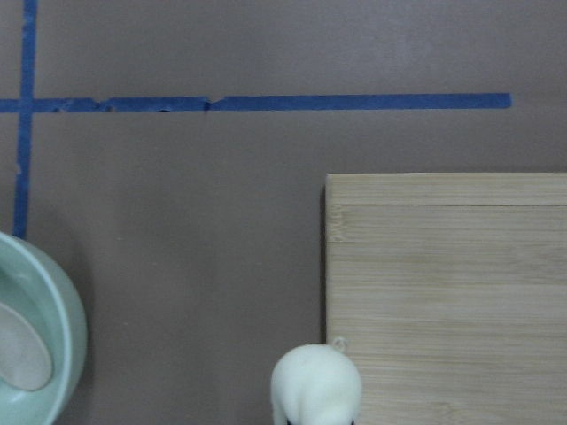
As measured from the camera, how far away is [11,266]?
259 mm

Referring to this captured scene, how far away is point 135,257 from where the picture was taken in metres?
0.271

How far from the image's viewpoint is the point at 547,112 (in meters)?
0.261

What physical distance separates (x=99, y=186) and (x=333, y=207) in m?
0.157

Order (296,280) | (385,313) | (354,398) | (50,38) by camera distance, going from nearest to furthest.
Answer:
(354,398), (385,313), (296,280), (50,38)

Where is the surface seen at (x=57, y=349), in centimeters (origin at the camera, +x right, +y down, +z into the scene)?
(-14.6, 8.9, 26.2)

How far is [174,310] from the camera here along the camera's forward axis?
268mm

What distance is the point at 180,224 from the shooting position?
271mm

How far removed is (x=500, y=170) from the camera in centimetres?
26.0

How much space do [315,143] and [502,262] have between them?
0.134 metres

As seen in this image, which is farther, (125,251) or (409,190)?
(125,251)

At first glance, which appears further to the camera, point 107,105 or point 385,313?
point 107,105

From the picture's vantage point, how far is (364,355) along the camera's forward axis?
9.53 inches

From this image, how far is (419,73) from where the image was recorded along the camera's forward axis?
26.8 cm

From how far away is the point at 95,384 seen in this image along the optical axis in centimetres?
26.7

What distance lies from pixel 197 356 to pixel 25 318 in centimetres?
11.3

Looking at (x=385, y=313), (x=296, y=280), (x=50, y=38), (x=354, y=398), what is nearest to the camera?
(x=354, y=398)

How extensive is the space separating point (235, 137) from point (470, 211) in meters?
0.155

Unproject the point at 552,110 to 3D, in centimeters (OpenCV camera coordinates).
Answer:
(17.1, -6.5, 26.1)

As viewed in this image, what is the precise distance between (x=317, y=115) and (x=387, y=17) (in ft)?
0.264

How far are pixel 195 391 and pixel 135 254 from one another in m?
0.097

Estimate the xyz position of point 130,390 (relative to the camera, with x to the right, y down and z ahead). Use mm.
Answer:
(-100, 117, 266)
